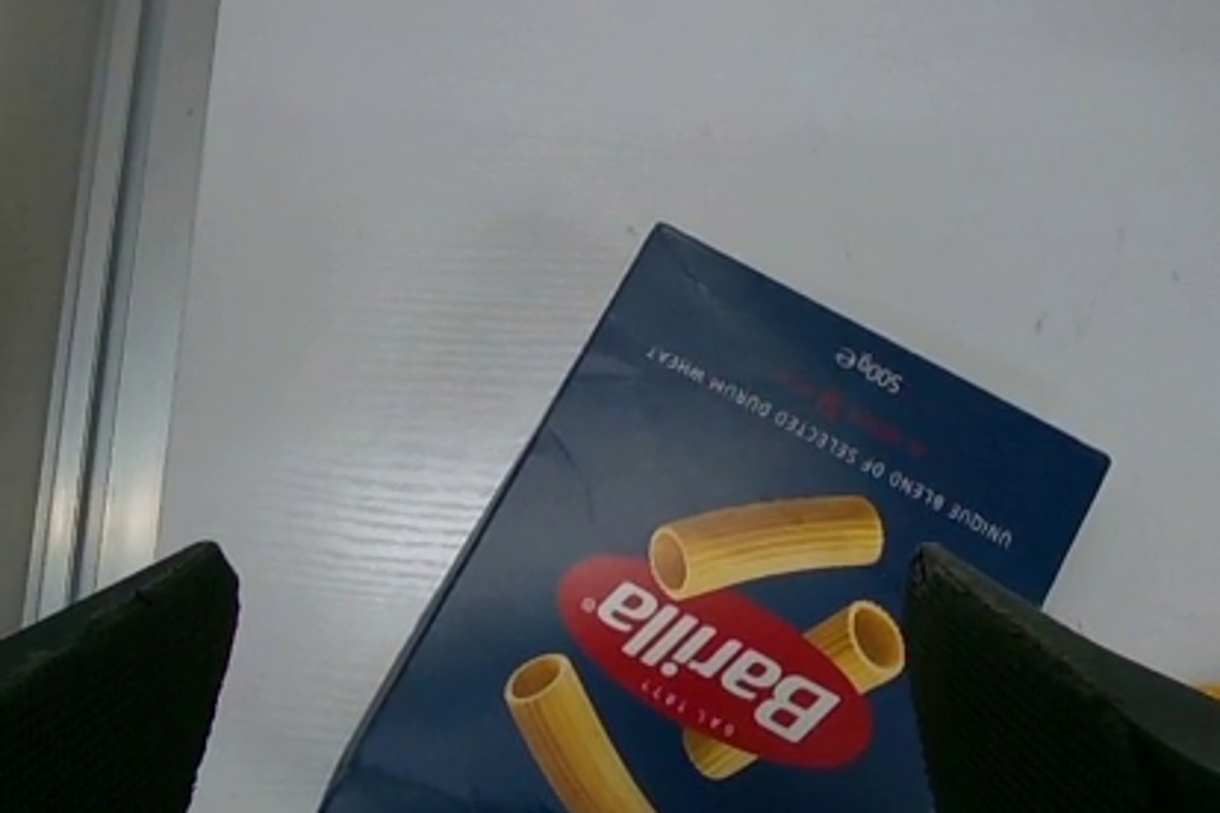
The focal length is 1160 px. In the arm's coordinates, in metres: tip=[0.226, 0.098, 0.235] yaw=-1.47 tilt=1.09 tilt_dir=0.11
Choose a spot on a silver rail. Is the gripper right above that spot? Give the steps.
Silver rail: at (137, 160)
Going straight down, the gripper lands at: (595, 620)
Error right in the picture ≈ -0.165 m
Error up in the picture ≈ 0.161 m
Picture right, in the arm's axes = (cos(yaw), sin(yaw)) = (cos(-1.47), sin(-1.47)) = (0.101, -0.995)
Picture up, in the arm's axes = (-sin(yaw), cos(yaw)) = (0.995, 0.101)
Move = error right × picture right + error up × picture up = -0.165 × (0.101, -0.995) + 0.161 × (0.995, 0.101) = (0.144, 0.180) m
Goal = tip + move = (0.226, 0.098) + (0.144, 0.180) = (0.370, 0.278) m
Length of the move = √(0.144² + 0.180²) = 0.231 m
Lined up (within 0.02 m)? 0.231 ≥ 0.02, so no
